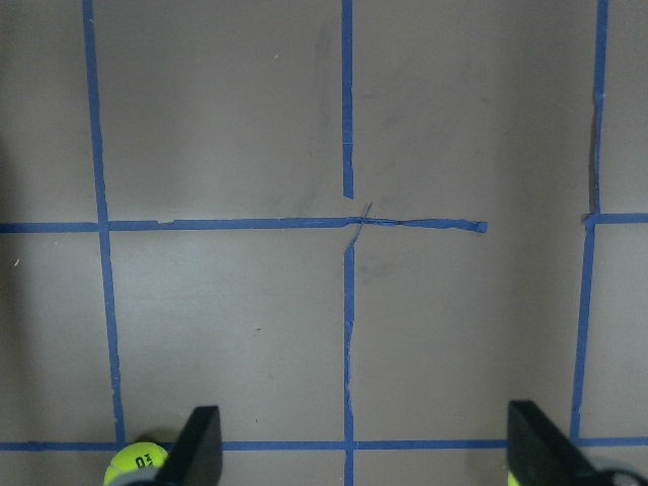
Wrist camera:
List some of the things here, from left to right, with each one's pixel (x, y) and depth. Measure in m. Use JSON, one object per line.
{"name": "blue tape", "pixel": [10, 228], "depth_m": 0.466}
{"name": "blue tape", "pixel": [36, 447], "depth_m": 0.497}
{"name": "yellow ball", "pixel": [137, 456], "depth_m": 0.453}
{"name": "blue tape", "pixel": [228, 446], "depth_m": 0.495}
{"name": "blue tape", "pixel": [347, 82], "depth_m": 0.444}
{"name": "blue tape", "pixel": [441, 443], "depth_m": 0.491}
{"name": "blue tape", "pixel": [598, 84], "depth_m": 0.441}
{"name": "blue tape", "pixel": [602, 218], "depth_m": 0.458}
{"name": "blue tape", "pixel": [604, 442], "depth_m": 0.490}

